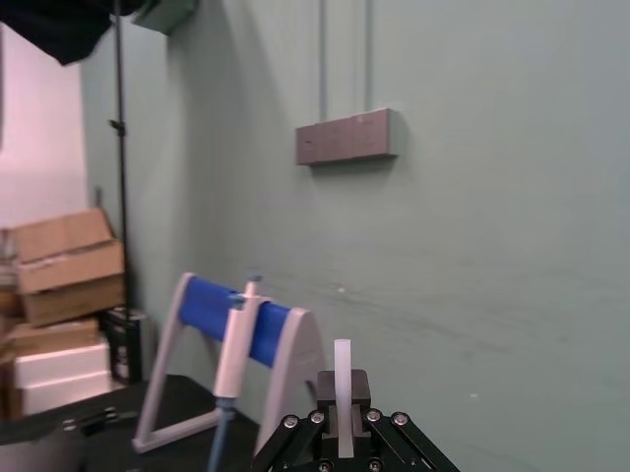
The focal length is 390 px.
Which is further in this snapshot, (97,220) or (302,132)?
(97,220)

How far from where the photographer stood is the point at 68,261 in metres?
1.594

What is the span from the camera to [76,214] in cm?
166.9

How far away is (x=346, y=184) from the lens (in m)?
0.856

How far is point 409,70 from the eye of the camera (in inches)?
28.75

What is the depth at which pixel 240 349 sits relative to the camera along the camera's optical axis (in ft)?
1.486

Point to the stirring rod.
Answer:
(342, 388)

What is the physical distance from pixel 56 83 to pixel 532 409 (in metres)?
2.736

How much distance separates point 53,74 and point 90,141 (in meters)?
0.416

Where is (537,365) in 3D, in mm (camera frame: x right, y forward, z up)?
(340, 596, -191)

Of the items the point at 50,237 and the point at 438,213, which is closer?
the point at 438,213

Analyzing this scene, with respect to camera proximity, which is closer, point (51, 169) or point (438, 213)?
point (438, 213)

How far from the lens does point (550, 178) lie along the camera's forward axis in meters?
0.571

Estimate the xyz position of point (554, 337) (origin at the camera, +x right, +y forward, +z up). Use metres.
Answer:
(0.354, 0.577, -0.144)

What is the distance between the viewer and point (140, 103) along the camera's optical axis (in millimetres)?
1657

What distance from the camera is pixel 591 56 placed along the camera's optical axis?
0.529m

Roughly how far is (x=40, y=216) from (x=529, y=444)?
2.580 meters

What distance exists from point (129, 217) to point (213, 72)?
91.8 centimetres
